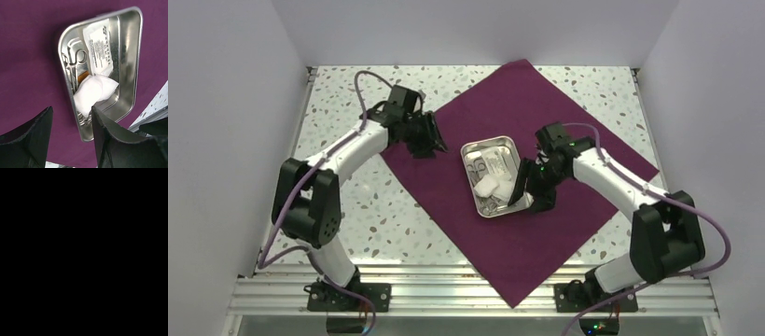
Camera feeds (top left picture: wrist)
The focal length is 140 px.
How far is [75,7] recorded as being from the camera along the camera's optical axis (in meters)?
0.20

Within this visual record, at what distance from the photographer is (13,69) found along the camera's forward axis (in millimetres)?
185

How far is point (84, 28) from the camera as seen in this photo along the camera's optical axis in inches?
8.65

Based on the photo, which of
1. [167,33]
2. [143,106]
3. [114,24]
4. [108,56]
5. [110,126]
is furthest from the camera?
[143,106]

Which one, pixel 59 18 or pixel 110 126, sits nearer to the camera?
pixel 110 126

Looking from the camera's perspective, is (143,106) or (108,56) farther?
(143,106)

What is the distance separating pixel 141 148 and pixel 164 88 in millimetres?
568

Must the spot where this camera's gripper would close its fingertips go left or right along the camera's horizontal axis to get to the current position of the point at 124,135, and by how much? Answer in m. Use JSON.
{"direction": "right", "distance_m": 0.034}

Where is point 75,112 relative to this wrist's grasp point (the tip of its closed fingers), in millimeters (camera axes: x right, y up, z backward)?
(-3, -23, -83)

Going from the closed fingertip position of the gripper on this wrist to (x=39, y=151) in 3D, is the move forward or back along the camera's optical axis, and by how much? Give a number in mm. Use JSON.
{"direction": "back", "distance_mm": 57}

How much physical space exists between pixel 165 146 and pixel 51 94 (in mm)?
220

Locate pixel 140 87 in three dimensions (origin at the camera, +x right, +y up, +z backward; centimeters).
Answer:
(16.9, -1.1, -41.3)

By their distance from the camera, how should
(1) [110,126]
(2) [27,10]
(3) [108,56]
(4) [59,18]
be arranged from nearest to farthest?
1. (1) [110,126]
2. (2) [27,10]
3. (4) [59,18]
4. (3) [108,56]

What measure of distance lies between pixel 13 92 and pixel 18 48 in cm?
6.5

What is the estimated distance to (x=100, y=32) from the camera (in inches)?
9.42

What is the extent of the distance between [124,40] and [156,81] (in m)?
0.25

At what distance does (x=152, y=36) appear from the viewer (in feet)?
1.11

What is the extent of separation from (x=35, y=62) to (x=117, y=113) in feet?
0.80

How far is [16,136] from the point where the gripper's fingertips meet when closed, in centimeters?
8.0

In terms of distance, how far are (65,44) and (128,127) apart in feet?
1.28

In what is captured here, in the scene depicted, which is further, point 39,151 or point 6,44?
point 6,44

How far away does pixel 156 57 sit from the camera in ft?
1.28

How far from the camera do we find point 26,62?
191mm

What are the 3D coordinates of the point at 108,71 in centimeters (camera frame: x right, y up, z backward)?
(5.0, 2.7, -28.9)

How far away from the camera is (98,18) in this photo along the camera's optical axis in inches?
7.32

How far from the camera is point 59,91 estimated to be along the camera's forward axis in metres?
0.25

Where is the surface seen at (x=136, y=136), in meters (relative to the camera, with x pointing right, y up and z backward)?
(0.027, -0.027, -0.071)
